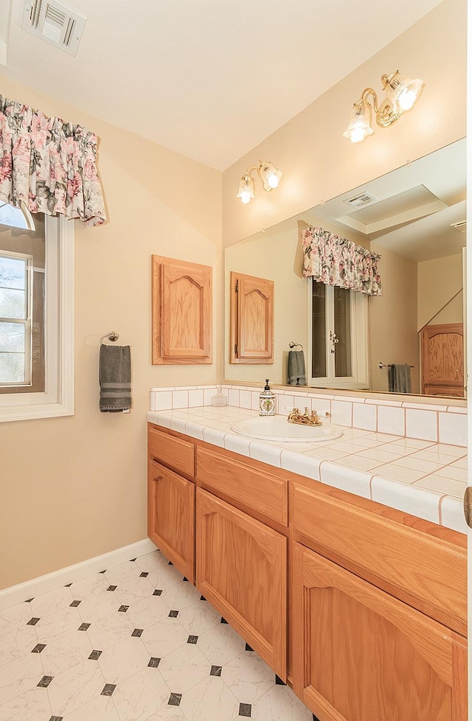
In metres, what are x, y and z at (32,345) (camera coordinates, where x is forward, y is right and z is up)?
(1.85, -1.05, 0.08)

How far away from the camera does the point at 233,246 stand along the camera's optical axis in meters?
2.41

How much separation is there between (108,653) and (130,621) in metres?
0.18

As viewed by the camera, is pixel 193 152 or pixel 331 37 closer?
pixel 331 37

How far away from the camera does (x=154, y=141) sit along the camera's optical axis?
219 cm

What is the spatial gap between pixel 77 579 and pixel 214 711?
3.42 feet

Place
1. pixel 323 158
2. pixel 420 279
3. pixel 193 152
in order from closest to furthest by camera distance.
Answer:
1. pixel 420 279
2. pixel 323 158
3. pixel 193 152

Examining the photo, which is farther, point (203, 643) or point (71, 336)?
point (71, 336)

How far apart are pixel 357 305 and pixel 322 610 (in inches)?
47.0

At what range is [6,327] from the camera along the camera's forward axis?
1791mm

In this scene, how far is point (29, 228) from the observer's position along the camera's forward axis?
1846mm

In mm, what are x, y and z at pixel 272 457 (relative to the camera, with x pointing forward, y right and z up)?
(1224, 124, -330)

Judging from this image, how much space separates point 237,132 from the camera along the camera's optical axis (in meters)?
2.10

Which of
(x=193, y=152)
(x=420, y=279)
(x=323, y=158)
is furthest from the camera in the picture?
(x=193, y=152)

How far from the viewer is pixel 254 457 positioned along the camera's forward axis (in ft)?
4.31

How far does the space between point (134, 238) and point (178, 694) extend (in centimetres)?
210

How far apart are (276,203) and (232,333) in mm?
846

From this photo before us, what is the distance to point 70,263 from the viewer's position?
1.88 metres

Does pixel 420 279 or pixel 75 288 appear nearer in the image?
pixel 420 279

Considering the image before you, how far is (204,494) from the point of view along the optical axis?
1.60 metres

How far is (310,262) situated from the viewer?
1874 millimetres

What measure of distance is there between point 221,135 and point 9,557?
99.0 inches

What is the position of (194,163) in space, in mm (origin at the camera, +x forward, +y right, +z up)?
(2379, -276, 1305)
